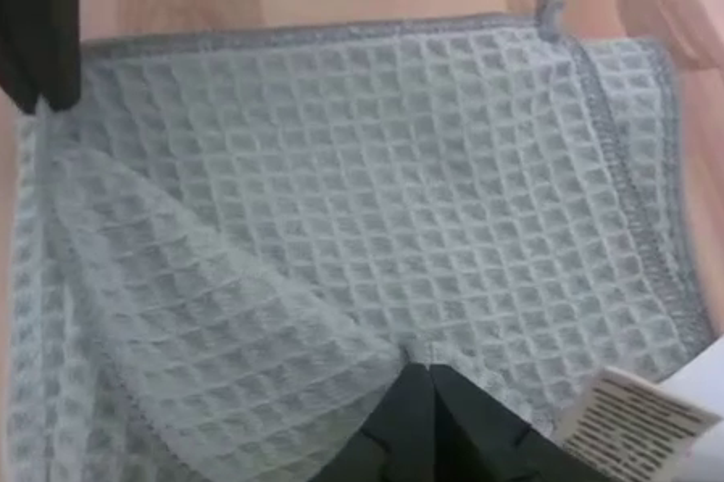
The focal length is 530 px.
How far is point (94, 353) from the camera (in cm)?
12.5
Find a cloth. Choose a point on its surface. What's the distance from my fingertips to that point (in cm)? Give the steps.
Where the fingertips would meet: at (423, 383), depth ~ 10.9 cm
Cloth: at (334, 202), depth ~ 14.8 cm
Ahead = object depth - fingertip depth = 14.8 - 10.9 = 3.9 cm
Right of the fingertips ~ -2.1 cm
Down from the fingertips ~ -4.4 cm
Straight-line distance = sqrt(ahead**2 + right**2 + down**2) = sqrt(3.9**2 + (-2.1)**2 + (-4.4)**2) = 6.2 cm
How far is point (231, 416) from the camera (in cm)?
12.7
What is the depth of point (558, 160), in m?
0.158
